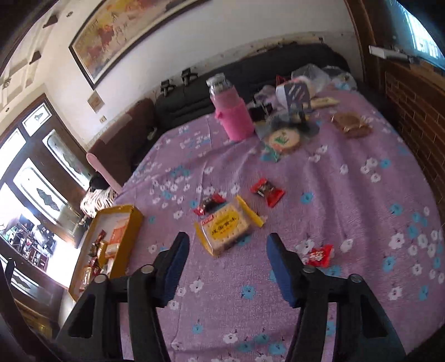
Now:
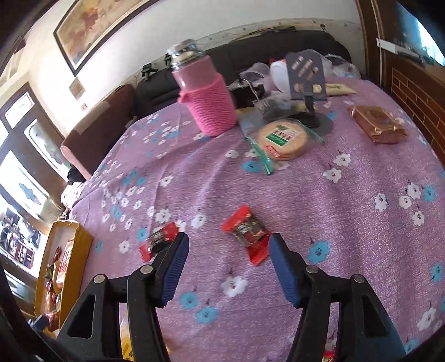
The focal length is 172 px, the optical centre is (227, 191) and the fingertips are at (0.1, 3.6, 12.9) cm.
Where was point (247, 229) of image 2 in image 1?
[265, 188]
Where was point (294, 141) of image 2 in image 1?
[291, 141]
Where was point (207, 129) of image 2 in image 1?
[234, 136]
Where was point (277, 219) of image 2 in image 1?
[282, 183]
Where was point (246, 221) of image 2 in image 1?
[264, 184]
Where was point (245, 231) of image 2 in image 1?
[264, 189]
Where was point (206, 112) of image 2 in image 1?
[233, 125]
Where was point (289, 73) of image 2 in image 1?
[287, 98]
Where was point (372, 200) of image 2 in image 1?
[339, 169]
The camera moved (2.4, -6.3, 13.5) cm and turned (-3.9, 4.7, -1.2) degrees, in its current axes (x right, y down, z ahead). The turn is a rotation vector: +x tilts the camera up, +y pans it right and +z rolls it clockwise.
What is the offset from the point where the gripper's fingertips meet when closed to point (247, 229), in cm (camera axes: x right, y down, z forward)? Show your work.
In image 1: (265, 188)
Lens distortion: small
Corrected for the turn = (265, 188) rotated by (3.9, -4.7, 1.2) degrees = (251, 177)
Disparity in y = 177 - 229 = -52 px
Pixels from centre = 177 - 191 = -14 px
Depth = (focal length × move down - pixels from centre × move ahead) / disparity = (172 × (-6.3) - (-14) × 13.5) / (-52) = (-1083.6 - (-189)) / (-52) = -894.6 / (-52) = 17.2 cm
Right of the camera ≈ 2.1 cm
Down from the camera ≈ 3.9 cm
Offset = (right, down, depth) - fingertips = (2.1, 3.9, 17.2) - (0.1, 3.6, 12.9) = (2.0, 0.3, 4.3) cm
Between the fingers? no
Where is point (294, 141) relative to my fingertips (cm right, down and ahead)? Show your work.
In image 1: (291, 141)
Lens distortion: too large to triangulate
Estimated depth ≈ 21.6 cm
Right of the camera ≈ 9.3 cm
Down from the camera ≈ -6.9 cm
Offset = (right, down, depth) - fingertips = (9.3, -6.9, 21.6) - (0.1, 3.6, 12.9) = (9.2, -10.5, 8.7) cm
Between the fingers? no
